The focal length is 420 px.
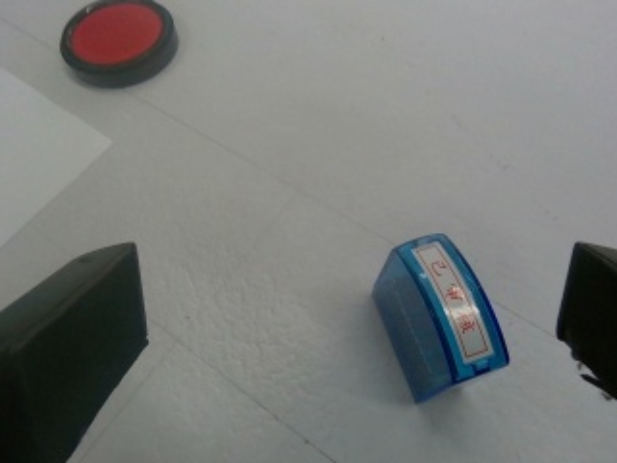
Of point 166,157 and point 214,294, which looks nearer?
point 214,294

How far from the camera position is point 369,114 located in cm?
23.4

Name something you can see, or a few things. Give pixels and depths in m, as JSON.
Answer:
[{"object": "stamp", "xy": [438, 315], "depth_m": 0.126}]

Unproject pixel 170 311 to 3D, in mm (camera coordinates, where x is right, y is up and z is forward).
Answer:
(-62, -36, 190)

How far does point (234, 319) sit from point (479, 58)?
20.7 cm

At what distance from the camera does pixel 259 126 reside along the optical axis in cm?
23.4

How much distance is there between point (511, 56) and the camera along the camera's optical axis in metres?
0.250

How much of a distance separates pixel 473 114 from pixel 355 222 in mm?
95

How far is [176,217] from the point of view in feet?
0.692

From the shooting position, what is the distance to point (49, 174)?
22.6 centimetres

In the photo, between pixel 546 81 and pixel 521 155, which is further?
pixel 546 81

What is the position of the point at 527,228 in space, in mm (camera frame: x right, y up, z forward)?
(106, 1, 201)

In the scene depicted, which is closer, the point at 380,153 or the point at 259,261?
the point at 259,261

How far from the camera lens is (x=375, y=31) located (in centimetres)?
26.3

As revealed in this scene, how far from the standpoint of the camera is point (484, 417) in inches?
6.51

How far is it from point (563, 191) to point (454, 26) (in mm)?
128

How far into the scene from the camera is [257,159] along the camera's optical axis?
22.4 centimetres

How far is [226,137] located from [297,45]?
0.264 feet
